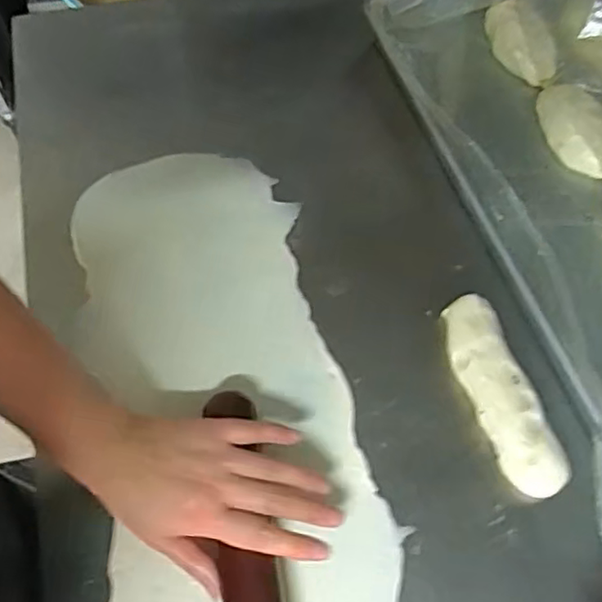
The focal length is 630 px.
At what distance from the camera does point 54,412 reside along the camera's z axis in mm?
393

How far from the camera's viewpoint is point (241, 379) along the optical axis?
0.512 m

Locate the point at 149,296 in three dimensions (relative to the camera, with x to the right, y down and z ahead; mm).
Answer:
(-132, -4, 545)

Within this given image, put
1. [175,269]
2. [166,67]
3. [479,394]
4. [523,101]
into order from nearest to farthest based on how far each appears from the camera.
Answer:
[479,394] < [175,269] < [523,101] < [166,67]

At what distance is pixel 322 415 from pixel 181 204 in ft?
0.783

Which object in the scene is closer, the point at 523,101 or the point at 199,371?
the point at 199,371

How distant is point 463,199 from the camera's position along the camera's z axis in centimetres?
57.5

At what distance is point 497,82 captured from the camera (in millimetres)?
673

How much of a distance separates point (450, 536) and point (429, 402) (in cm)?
10.0

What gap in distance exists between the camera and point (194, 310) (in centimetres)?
54.3

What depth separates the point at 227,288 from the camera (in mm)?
554

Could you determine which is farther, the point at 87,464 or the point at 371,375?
the point at 371,375

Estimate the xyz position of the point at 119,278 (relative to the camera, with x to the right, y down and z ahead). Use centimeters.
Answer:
(-16.0, -2.0, 54.9)

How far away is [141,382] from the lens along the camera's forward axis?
50.7 centimetres

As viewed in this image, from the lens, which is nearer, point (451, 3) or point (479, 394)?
point (479, 394)

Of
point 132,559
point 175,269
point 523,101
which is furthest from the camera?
point 523,101

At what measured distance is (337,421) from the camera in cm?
49.9

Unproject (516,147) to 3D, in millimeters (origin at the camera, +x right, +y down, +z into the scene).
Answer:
(211, -151, 629)

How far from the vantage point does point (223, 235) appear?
0.577 metres

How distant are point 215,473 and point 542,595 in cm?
24.3

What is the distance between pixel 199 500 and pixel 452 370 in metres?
0.227

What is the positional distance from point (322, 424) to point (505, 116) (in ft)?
1.234

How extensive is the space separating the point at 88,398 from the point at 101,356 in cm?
11.4
